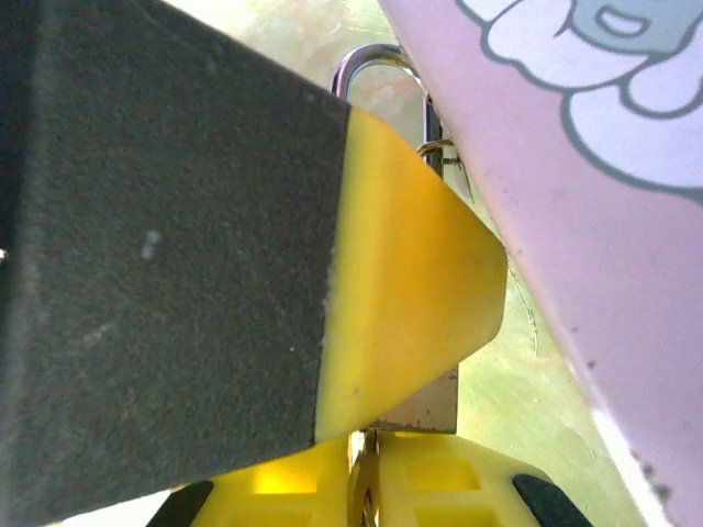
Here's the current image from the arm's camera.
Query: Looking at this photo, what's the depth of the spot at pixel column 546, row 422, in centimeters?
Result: The camera is 10.5 centimeters from the spot at pixel column 546, row 422.
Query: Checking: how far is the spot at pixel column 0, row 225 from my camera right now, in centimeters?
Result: 3.8 centimeters from the camera.
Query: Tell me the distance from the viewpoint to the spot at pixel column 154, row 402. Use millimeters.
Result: About 40 millimeters.
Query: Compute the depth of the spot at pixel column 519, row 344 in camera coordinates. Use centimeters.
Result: Its depth is about 11.5 centimeters.
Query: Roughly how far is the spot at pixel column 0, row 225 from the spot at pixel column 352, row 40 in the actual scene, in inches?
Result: Roughly 7.5 inches.
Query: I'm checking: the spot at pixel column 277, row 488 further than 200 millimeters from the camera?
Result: No.
